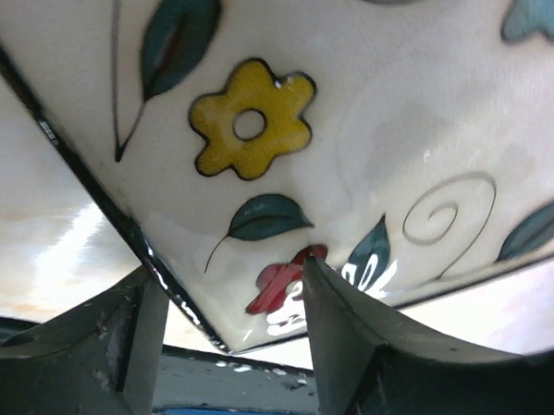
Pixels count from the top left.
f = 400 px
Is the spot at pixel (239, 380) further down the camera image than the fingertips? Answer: yes
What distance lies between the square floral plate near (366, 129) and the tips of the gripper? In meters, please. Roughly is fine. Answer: 0.07
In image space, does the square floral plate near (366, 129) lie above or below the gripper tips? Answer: above
